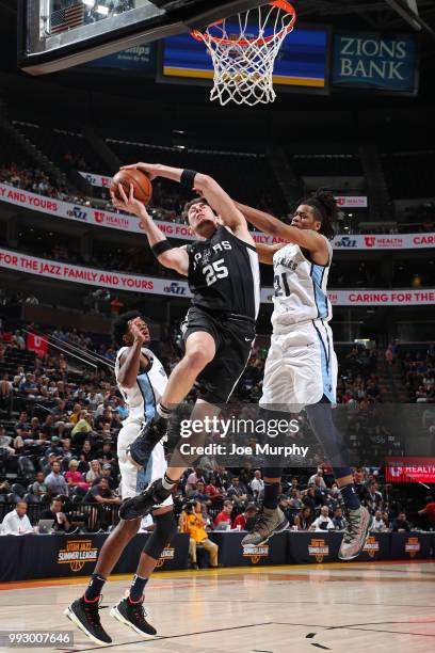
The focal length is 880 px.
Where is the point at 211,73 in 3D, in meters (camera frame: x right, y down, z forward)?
(-0.19, -8.16, 28.41)

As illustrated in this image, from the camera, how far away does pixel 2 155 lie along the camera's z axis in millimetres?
31781

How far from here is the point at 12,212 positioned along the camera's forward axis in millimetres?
31516

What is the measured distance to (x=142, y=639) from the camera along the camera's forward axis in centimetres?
764

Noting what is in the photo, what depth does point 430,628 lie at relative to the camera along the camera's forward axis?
8.36 metres

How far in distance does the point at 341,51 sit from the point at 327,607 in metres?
22.8

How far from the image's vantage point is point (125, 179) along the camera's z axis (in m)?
5.61

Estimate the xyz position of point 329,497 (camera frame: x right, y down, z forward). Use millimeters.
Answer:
(2509, 3817, 19672)

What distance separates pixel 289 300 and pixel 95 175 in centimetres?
2946

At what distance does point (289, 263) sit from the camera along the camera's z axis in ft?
19.2

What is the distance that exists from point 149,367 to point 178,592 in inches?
219

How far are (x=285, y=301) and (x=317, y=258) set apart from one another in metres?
0.37

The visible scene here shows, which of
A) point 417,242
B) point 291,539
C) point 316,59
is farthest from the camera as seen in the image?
point 417,242

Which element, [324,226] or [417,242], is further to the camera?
[417,242]

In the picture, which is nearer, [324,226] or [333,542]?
[324,226]

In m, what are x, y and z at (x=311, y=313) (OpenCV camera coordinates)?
(0.62, -0.09, 5.82)

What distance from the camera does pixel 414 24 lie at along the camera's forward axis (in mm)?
5887

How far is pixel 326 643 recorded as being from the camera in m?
7.33

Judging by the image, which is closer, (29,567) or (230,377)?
(230,377)

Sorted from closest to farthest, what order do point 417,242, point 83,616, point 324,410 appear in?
point 324,410, point 83,616, point 417,242

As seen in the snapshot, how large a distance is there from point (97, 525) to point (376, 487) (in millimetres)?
8876

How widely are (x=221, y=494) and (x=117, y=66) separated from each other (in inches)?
663

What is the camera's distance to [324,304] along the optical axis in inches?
233
